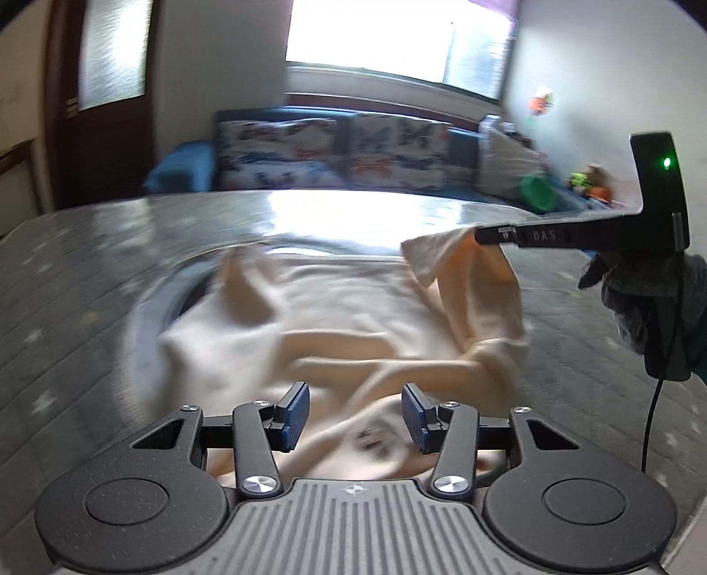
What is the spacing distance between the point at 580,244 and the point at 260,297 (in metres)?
0.253

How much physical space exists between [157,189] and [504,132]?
218.7 centimetres

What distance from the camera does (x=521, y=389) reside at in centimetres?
26.6

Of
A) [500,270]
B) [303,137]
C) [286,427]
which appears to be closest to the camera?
[286,427]

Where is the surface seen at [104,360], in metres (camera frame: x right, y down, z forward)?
(-0.216, 0.043, 0.219)

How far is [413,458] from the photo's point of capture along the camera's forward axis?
0.177m

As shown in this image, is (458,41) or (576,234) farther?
(458,41)

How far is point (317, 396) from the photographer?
231 millimetres

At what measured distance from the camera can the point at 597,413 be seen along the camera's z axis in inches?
9.75

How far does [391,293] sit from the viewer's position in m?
0.351

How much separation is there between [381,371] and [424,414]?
0.445 feet

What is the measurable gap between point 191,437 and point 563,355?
1.182 ft

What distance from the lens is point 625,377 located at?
0.292m

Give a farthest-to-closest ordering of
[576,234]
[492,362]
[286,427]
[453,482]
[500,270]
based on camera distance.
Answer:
[500,270] → [492,362] → [576,234] → [286,427] → [453,482]

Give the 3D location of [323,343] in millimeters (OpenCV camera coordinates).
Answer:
(-26, 27, 263)

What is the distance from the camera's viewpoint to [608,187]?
5.446 feet

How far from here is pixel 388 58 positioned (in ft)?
6.883

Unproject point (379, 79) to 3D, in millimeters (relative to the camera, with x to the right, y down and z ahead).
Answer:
(181, -1781, 2090)

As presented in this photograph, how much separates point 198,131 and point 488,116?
1991 mm

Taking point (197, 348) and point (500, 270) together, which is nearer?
point (197, 348)

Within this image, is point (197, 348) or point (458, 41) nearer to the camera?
point (197, 348)

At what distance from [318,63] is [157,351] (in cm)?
256.9

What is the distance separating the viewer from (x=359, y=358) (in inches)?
10.32
